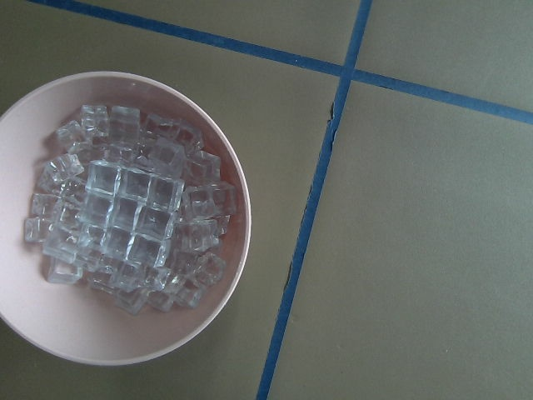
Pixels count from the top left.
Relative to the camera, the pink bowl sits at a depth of 0.30 metres.
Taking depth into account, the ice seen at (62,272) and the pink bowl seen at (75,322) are 0.04 metres apart.
